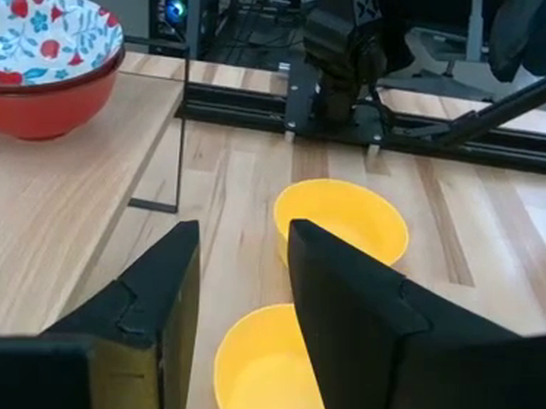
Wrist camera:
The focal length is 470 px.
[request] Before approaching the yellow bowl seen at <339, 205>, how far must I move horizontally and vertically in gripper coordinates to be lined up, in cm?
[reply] 12.3 cm to the right; 14.8 cm down.
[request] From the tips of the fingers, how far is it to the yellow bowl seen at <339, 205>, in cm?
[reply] 38.4 cm.
